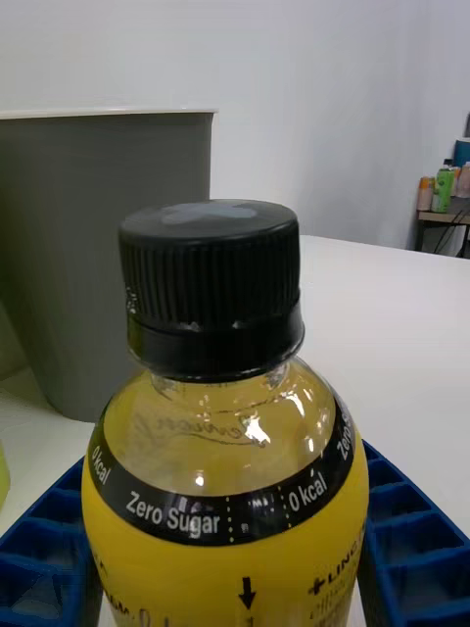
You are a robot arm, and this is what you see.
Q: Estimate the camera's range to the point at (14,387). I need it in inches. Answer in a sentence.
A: Looking through the camera, the point at (14,387) is about 14.8 inches away.
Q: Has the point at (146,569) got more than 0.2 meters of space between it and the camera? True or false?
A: False
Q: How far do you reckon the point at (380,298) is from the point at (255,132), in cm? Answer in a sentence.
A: Measured in 3D, the distance from the point at (380,298) to the point at (255,132) is 32.7 centimeters.
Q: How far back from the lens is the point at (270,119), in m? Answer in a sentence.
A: The estimated depth of the point at (270,119) from the camera is 0.635 meters.
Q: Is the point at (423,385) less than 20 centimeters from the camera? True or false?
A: False
